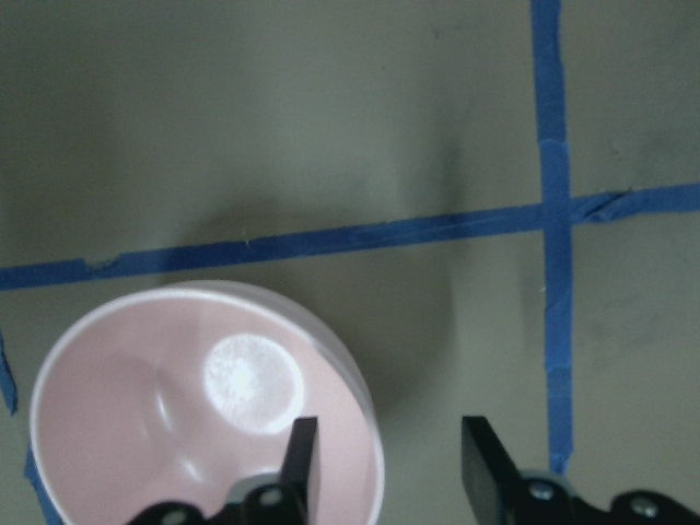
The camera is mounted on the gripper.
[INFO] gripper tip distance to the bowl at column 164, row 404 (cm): 10
